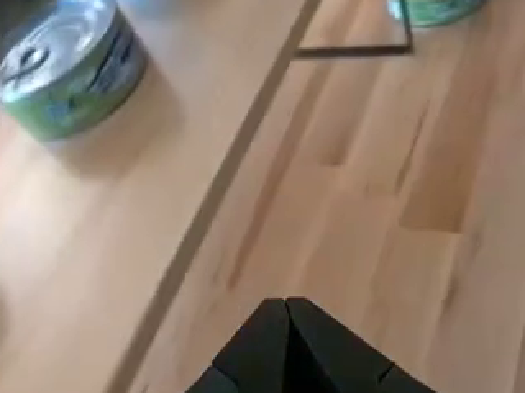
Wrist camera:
Before the grasp: does the silver-lidded can at (68, 66) fit within a 0.05 m grip aperture? Answer: No.
For this image, determine the depth of the silver-lidded can at (68, 66). Answer: Close to 0.26 m.
